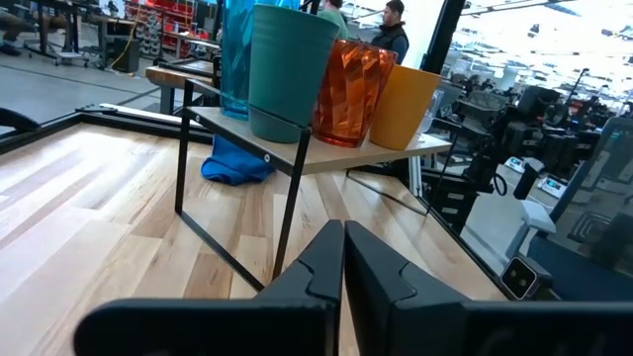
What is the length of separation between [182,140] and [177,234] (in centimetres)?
12.0

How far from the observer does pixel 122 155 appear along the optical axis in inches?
22.39

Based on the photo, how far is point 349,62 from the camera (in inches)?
13.46

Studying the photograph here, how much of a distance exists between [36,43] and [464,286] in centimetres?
643.3

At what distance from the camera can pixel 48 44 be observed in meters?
4.72

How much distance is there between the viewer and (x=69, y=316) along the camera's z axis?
26.6 centimetres

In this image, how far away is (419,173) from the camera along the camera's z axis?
29.94 inches

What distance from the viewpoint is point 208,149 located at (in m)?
0.69

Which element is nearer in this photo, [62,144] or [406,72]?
[406,72]

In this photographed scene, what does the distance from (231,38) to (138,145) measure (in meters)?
0.37

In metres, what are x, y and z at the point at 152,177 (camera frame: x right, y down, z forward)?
(-0.271, -0.005, 0.522)

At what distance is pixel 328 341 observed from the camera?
36 millimetres

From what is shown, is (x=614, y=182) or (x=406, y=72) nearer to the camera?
(x=406, y=72)

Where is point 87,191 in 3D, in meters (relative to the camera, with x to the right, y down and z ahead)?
(-0.321, 0.015, 0.440)

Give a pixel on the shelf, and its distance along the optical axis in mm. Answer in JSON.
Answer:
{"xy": [326, 152], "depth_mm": 356}

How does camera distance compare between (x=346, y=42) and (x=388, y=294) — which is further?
(x=346, y=42)

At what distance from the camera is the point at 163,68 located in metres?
1.68

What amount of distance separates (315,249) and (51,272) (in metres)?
0.34
